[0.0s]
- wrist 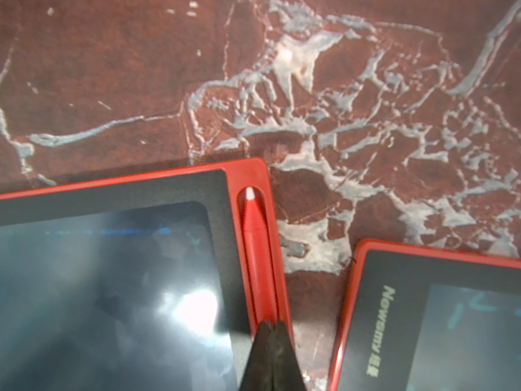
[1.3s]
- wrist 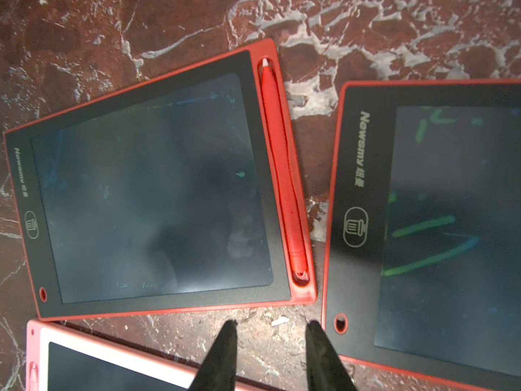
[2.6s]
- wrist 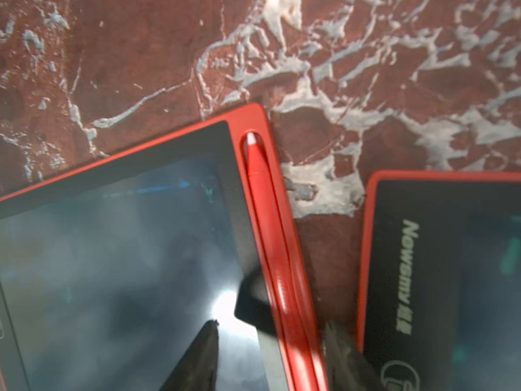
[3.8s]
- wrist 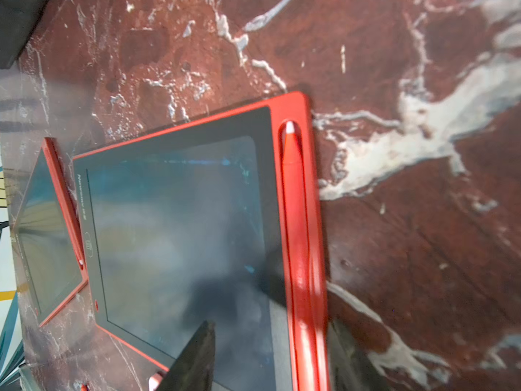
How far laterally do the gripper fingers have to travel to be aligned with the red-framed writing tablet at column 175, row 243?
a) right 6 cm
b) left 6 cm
b
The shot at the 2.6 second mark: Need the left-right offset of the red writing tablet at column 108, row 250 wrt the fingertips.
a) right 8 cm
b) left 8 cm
b
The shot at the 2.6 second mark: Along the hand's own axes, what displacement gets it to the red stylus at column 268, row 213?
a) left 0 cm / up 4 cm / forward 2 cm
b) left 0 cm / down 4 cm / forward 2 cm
a
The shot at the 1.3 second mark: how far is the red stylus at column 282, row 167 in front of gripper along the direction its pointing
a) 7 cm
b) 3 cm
a
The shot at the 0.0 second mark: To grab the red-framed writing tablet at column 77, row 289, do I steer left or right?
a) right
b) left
b
